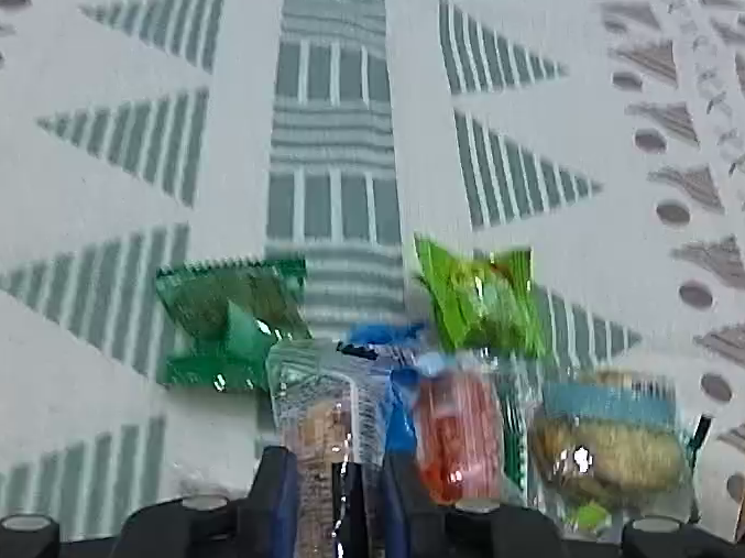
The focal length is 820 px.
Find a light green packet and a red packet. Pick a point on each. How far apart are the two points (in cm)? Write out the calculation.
Light green packet: at (483, 298), depth ≈ 28.8 cm
Red packet: at (456, 436), depth ≈ 26.0 cm
Gap in the image plane ≈ 4.6 cm
Depth gap = 28.8 − 26.0 = 2.8 cm
Straight-line distance = √(gap in the image plane² + depth gap²) = √(4.6² + 2.8²) = 5.4 cm
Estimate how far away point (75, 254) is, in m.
0.292
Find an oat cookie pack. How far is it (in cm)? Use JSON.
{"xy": [610, 447], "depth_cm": 27.1}
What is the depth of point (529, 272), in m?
0.313
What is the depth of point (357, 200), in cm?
34.0
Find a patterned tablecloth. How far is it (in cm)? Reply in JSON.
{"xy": [131, 34], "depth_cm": 37.5}
